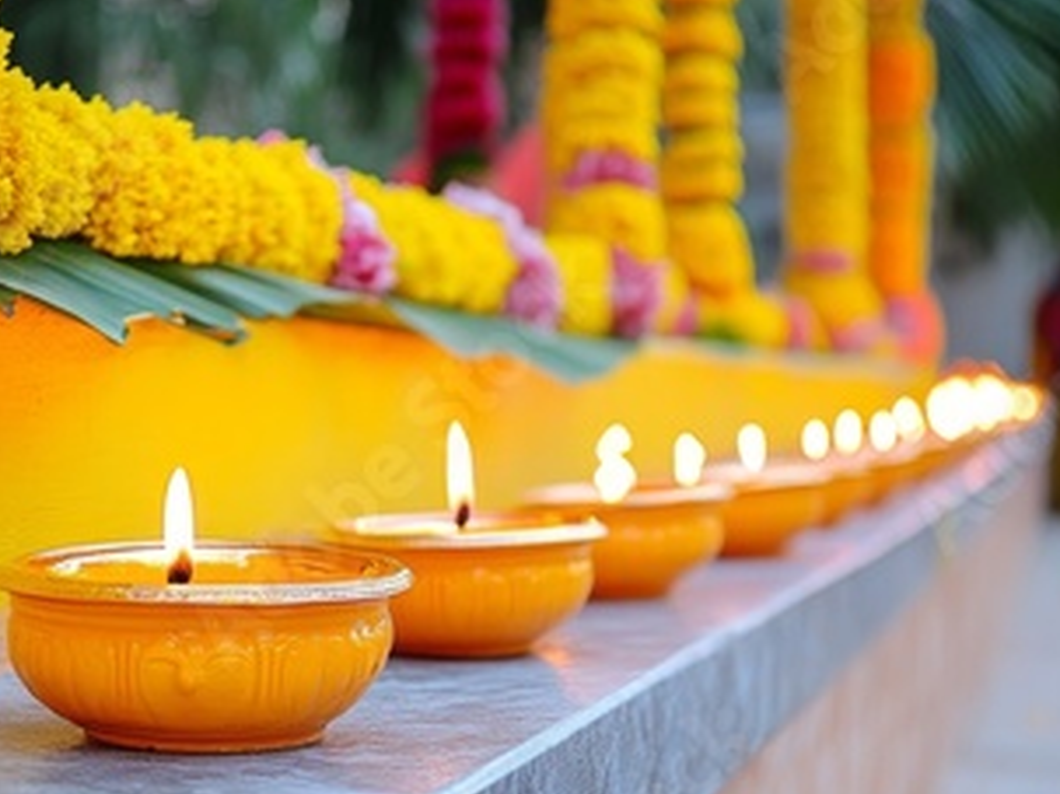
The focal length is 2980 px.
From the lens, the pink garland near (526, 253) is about 141 centimetres away.
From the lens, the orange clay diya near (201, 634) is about 81 centimetres away.
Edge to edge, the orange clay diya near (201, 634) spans 10 centimetres.
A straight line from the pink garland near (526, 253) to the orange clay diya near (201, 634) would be 63 centimetres long.
